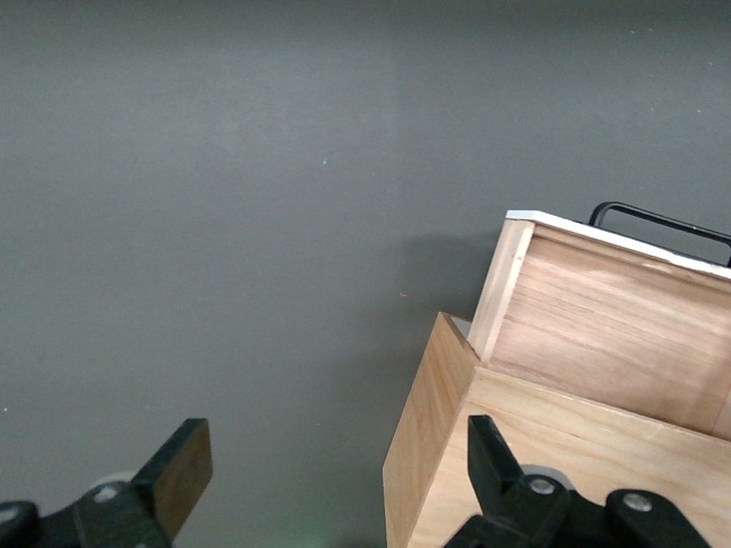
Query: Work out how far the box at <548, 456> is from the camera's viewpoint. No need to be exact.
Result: 423 millimetres
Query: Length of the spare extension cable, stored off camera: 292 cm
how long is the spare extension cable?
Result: The spare extension cable is 292 cm long.
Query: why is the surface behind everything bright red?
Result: It's not red, it's grey.
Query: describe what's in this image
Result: A wooden box with an open drawer and a black handle sits on a plain grey surface, with two black gripper fingers at the bottom edge.
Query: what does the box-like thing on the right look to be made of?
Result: It looks like light-coloured wood with visible grain.
